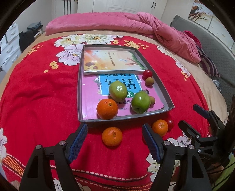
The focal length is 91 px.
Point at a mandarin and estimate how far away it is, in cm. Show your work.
Pixel: (107, 108)
Endpoints: (96, 109), (118, 109)
Size in the image = 118 - 96 = 22 px
Real size: about 4.1 cm
Depth = focal length * real size / size in the image = 91 * 4.1 / 22 = 17.0 cm
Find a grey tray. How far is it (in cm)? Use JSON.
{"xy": [160, 82], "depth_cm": 24.9}
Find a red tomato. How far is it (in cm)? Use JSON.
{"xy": [147, 74], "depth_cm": 26.2}
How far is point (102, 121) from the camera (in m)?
0.150
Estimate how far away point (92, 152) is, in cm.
14.6
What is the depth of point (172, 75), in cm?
32.6
